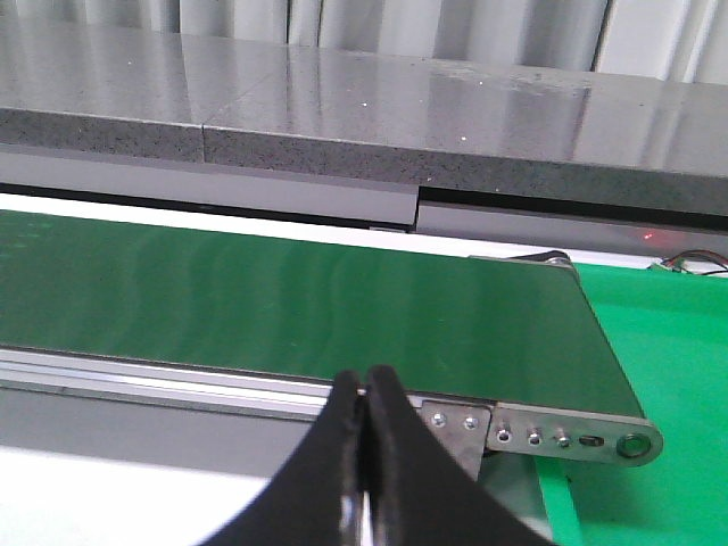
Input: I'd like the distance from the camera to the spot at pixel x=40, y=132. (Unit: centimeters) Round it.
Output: Approximately 57 cm.
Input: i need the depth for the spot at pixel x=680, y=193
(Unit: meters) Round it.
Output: The spot at pixel x=680, y=193 sits about 0.55 m away.
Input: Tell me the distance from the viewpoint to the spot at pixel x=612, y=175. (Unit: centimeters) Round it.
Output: Roughly 54 cm.
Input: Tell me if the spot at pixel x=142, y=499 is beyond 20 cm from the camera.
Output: Yes.
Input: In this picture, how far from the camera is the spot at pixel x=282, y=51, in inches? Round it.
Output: Estimated at 39 in.
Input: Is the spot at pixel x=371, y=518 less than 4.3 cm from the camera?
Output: No.
